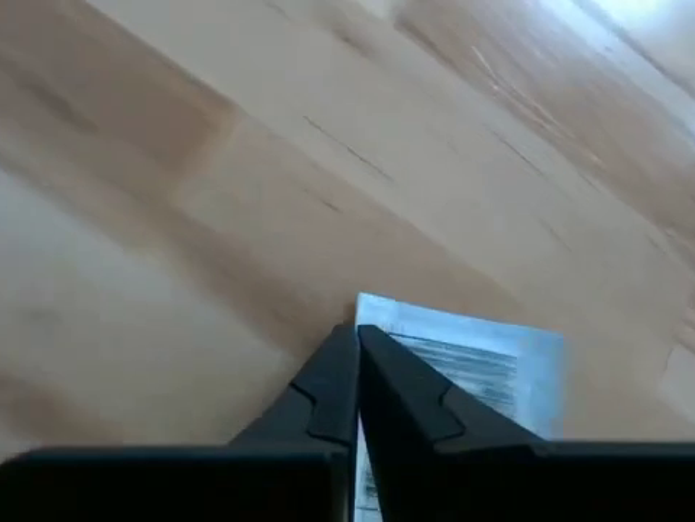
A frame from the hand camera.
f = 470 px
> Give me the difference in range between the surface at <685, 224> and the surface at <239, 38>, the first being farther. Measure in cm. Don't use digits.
three centimetres
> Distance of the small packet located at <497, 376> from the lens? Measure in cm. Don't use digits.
twelve centimetres
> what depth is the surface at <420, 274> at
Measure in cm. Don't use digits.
twelve centimetres
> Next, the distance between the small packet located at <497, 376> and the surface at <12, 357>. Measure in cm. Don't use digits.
twelve centimetres
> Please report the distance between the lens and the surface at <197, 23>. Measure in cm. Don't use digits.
eleven centimetres
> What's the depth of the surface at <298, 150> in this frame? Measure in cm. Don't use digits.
twelve centimetres
